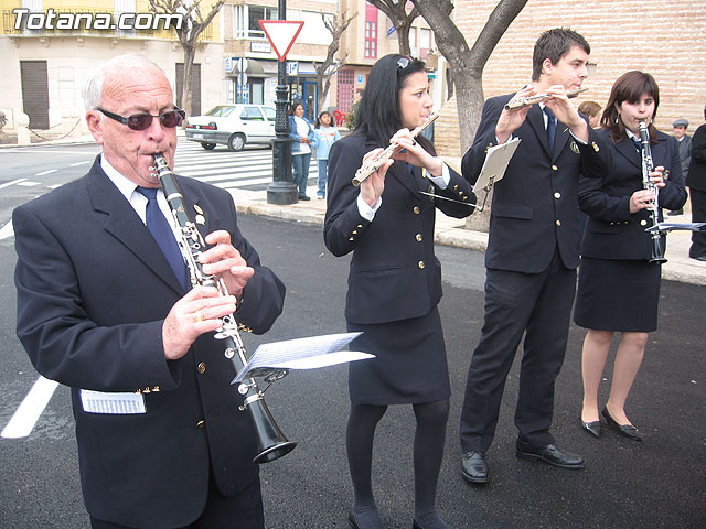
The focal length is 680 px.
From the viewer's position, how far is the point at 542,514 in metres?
3.19

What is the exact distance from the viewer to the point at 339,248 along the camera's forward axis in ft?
9.48

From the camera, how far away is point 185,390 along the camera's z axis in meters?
1.91

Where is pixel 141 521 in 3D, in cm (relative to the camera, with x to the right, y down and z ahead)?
(-58, 71, 187)

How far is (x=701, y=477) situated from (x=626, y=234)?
4.41 ft

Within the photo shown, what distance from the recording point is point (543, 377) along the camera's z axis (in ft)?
11.7

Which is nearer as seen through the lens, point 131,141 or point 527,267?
point 131,141

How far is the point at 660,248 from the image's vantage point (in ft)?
12.4

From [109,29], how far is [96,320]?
39.2m

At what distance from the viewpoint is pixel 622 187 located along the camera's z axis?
385cm

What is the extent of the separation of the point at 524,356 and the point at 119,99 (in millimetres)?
2528

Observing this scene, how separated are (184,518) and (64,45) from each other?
130 feet

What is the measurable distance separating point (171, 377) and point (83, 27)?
39455 millimetres

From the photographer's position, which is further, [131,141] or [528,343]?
[528,343]

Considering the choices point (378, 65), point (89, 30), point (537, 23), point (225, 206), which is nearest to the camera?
point (225, 206)

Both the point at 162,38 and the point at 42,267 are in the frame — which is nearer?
the point at 42,267

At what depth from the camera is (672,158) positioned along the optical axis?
3.96 metres

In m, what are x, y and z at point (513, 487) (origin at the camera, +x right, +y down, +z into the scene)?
(0.81, 1.13, 3.42)

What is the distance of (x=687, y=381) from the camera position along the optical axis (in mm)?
4727

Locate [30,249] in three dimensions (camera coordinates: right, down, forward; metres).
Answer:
(-0.85, -0.04, 1.78)

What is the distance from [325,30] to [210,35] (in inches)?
371

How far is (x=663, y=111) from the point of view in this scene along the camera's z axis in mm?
11797

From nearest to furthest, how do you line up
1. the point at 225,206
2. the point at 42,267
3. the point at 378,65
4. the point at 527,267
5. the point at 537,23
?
the point at 42,267
the point at 225,206
the point at 378,65
the point at 527,267
the point at 537,23
